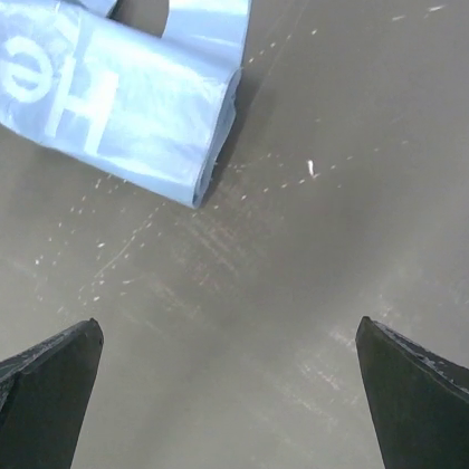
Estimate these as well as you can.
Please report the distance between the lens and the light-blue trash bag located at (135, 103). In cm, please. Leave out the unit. 29.4
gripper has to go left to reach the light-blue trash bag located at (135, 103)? yes
